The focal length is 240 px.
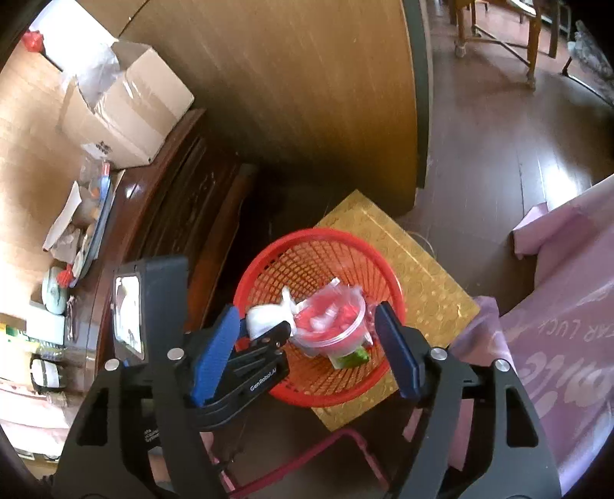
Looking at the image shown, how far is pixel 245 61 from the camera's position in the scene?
308mm

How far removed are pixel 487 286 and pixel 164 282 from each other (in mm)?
638

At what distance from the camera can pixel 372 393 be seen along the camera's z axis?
1.145 feet

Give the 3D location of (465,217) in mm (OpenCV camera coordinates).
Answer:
(429, -78, 539)

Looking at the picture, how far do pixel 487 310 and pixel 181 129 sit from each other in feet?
2.508

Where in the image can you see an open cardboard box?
(127, 103)

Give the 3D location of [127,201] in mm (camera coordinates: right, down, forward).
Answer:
(-363, -89, 367)

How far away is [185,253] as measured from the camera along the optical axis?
0.452 metres

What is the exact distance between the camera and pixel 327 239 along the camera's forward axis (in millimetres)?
292

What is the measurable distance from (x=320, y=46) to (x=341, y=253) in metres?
0.309

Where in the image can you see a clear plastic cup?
(330, 323)

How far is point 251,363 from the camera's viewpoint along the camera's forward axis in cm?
13.8

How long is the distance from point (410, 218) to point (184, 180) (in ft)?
1.847

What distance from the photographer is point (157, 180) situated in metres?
0.346

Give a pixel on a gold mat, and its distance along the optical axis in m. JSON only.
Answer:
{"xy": [430, 276], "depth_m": 0.383}

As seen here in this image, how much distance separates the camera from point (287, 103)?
39.5 centimetres

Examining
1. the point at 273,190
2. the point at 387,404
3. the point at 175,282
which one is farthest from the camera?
the point at 273,190

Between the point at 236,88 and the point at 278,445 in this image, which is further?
the point at 278,445

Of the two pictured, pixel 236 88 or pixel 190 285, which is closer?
pixel 236 88

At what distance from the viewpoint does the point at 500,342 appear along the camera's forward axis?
0.221m
